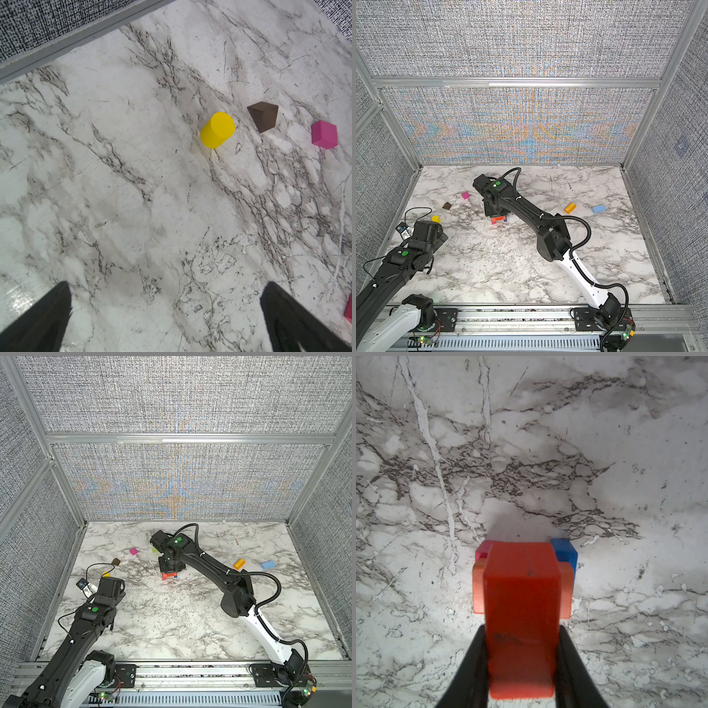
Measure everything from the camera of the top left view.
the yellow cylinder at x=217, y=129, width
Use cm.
2.8 cm

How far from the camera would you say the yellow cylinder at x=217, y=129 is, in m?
0.216 m

